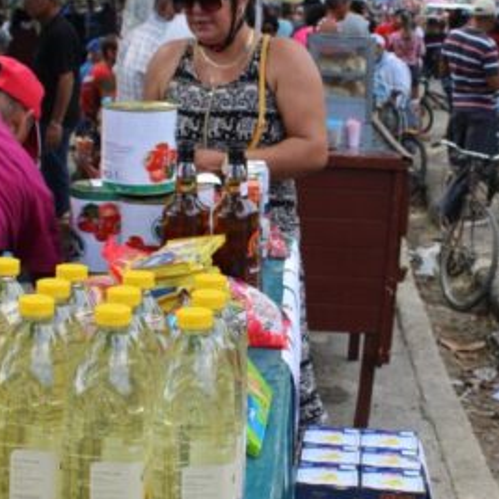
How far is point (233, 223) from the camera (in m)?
3.133
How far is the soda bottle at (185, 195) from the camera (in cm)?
300.4
